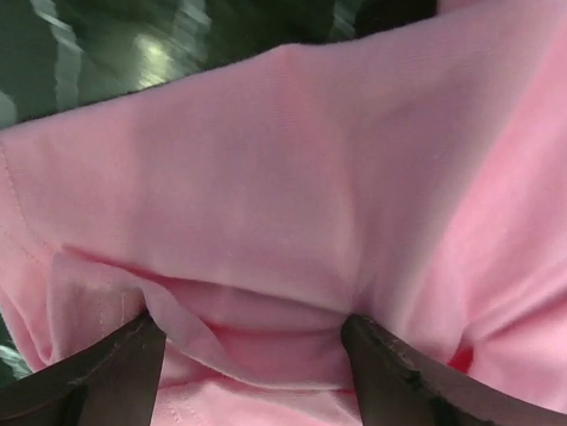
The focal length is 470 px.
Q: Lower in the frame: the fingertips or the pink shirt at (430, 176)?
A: The fingertips.
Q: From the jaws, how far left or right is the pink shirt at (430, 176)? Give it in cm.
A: Right: 4.5 centimetres.
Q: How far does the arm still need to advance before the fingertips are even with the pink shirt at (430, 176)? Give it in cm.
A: 1.4 centimetres.
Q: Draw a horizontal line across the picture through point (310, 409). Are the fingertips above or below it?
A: Above.
